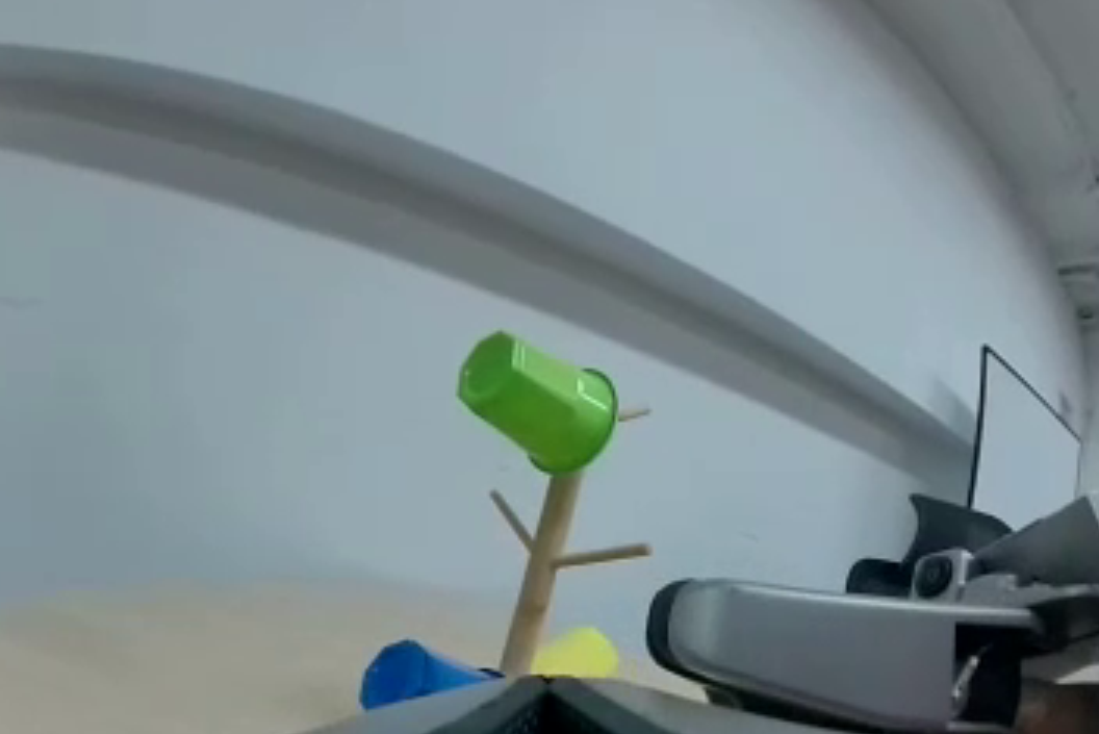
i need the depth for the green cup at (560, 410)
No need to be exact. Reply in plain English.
Its depth is about 26 cm.
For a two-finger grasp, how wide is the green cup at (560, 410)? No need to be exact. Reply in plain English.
Close to 5 cm.
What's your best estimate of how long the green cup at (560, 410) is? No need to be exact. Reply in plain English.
Probably 9 cm.
